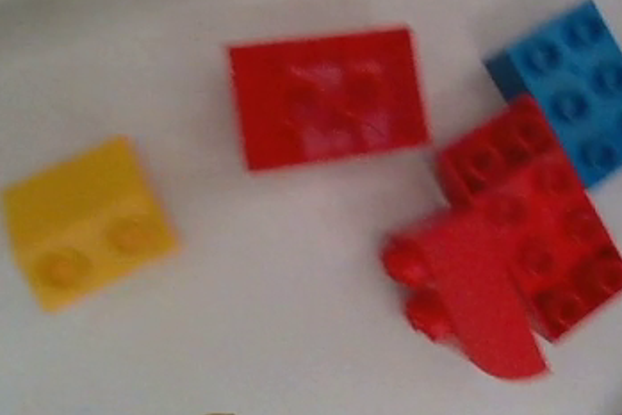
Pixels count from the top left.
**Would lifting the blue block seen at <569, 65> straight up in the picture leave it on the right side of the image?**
yes

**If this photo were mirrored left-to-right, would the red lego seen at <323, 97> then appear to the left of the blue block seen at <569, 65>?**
no

